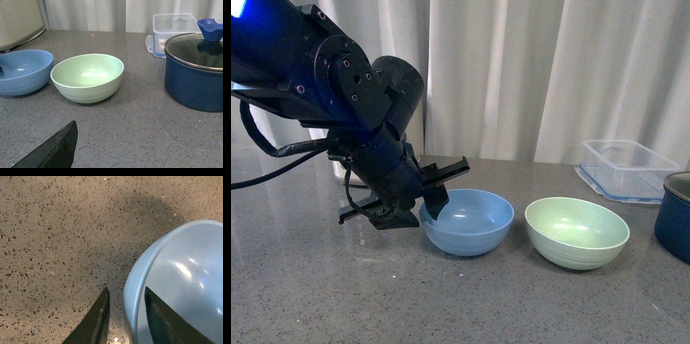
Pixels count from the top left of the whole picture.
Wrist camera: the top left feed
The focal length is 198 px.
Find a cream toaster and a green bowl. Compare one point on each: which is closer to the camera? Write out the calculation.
Cream toaster: at (9, 12), depth: about 55.5 cm
Green bowl: at (87, 77), depth: about 41.7 cm
Compare the depths: 41.7 < 55.5
Closer to the camera: green bowl
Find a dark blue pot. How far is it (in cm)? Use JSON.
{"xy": [210, 77], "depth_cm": 29.9}
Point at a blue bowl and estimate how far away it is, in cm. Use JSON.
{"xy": [17, 72], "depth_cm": 42.9}
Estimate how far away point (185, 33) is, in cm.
42.1
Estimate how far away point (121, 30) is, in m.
0.77
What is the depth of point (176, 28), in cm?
70.4
